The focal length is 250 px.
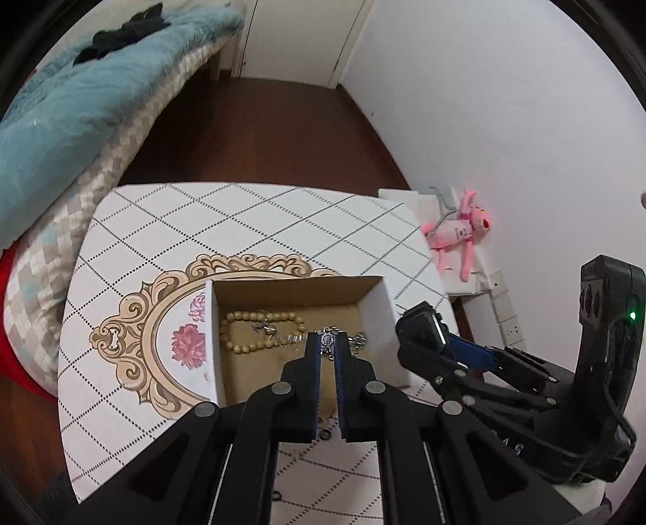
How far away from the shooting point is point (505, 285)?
2.226 ft

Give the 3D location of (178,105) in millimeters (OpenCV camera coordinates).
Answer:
(-931, -1075, 1088)

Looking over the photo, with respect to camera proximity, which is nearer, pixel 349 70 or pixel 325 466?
pixel 325 466

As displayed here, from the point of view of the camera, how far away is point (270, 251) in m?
0.311

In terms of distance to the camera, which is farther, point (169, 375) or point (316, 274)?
point (316, 274)

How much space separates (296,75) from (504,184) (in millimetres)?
1887

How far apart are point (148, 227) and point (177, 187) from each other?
0.081 metres

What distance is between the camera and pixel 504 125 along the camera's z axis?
1.886ft

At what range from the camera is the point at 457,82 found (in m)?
0.703

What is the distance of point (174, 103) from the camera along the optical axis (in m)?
1.086

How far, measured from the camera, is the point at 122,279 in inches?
8.95

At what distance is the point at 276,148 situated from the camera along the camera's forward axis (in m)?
1.107

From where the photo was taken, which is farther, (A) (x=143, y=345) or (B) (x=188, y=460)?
(A) (x=143, y=345)

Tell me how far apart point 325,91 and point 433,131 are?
1.296 metres

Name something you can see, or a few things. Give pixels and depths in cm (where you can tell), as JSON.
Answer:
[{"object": "table", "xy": [250, 226], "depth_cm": 31.9}, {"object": "small silver charm", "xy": [326, 341]}, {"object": "cardboard box", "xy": [380, 295], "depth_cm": 26.2}, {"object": "wooden bead bracelet", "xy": [242, 343]}]

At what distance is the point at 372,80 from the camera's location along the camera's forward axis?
129.7cm

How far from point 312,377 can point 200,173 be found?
1075 mm

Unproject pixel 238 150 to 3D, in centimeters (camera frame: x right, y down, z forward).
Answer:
(-41.2, -59.1, 102.1)
